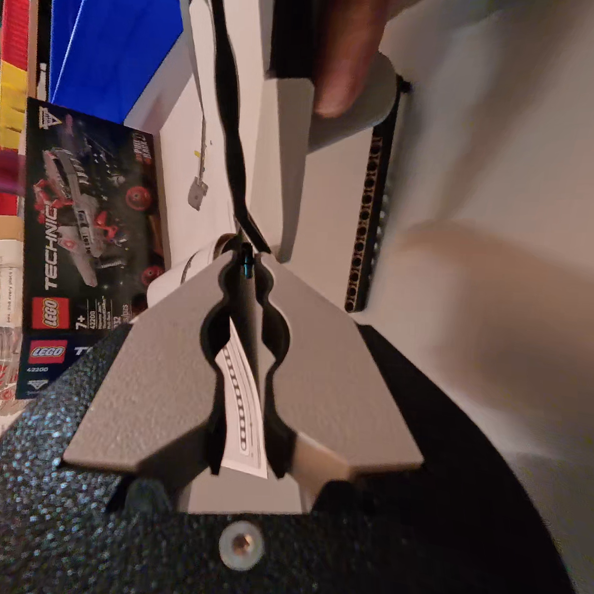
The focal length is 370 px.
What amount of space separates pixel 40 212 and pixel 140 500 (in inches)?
14.66

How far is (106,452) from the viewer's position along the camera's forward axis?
61 millimetres

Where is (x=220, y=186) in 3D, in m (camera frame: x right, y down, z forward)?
(-0.070, -0.098, 0.316)

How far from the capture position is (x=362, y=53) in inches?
4.47

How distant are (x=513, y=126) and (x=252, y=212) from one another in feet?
0.363

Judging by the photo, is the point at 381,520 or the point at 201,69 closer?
the point at 381,520

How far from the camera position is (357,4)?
10.6 centimetres

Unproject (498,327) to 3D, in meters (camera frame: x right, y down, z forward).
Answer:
(0.078, 0.012, 0.160)

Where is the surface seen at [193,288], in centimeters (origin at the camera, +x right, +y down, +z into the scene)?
(-3.2, -0.3, 10.8)

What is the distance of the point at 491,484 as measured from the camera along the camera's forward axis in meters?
0.067

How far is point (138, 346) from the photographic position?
8.4 centimetres

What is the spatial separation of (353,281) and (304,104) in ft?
0.352

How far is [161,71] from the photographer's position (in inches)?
17.08

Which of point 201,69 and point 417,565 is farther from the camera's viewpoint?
point 201,69

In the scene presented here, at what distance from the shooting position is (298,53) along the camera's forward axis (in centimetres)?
10.2

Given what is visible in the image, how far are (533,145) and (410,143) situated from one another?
2.08 inches

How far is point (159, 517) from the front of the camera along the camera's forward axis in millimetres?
51

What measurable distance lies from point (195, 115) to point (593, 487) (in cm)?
38.6

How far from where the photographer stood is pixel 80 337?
0.324 metres

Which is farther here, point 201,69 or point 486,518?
point 201,69

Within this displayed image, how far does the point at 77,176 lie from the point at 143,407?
1.271ft
